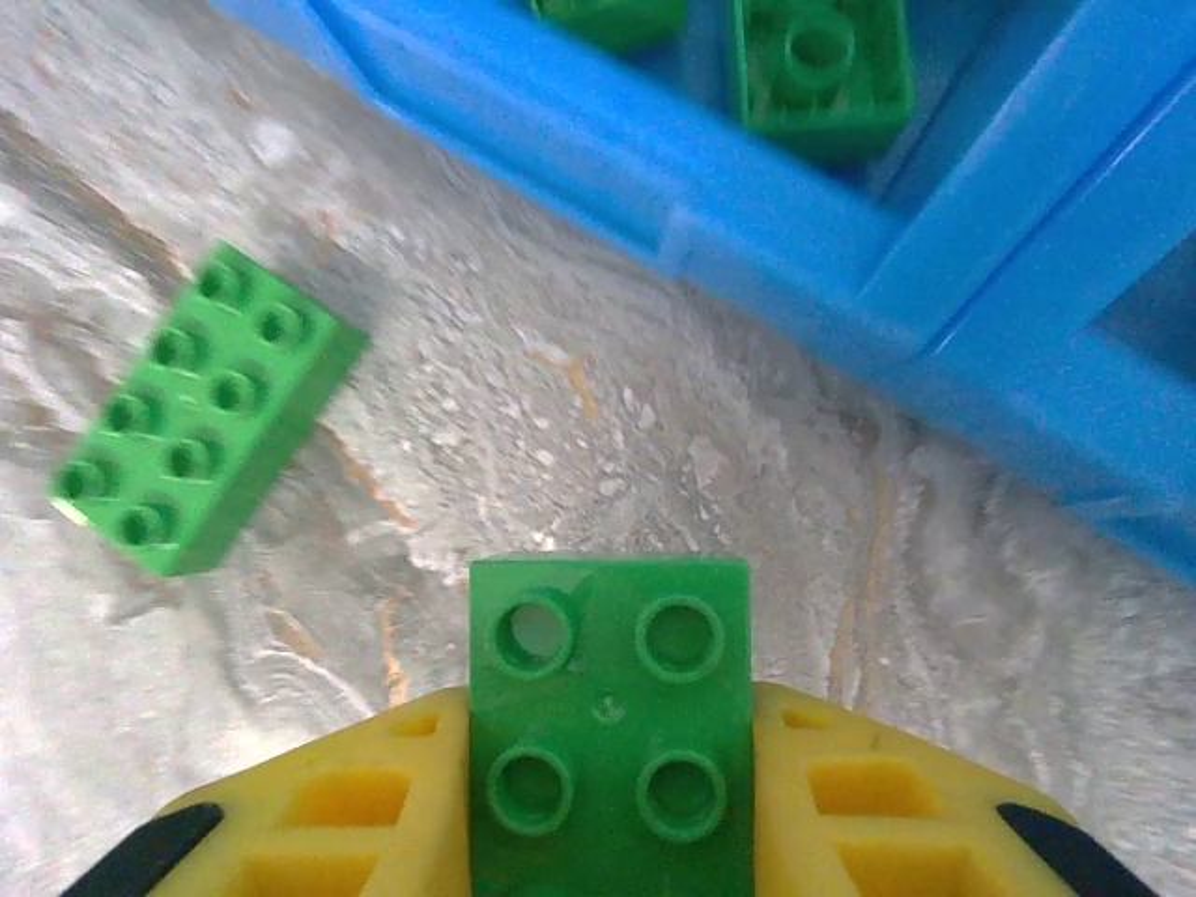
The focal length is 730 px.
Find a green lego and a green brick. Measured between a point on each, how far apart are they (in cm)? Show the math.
Green lego: pixel (197, 434), depth ≈ 14.7 cm
Green brick: pixel (819, 66), depth ≈ 14.3 cm
Difference across the image ≈ 14.4 cm
Depth difference = 14.7 - 14.3 = 0.4 cm
Distance = sqrt(difference across the image^2 + depth difference^2) = sqrt(14.4^2 + 0.4^2) = 14.4 cm
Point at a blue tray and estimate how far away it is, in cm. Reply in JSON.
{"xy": [869, 262], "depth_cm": 10.2}
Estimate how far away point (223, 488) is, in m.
0.15
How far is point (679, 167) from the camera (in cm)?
10.7
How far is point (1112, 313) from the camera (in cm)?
15.2
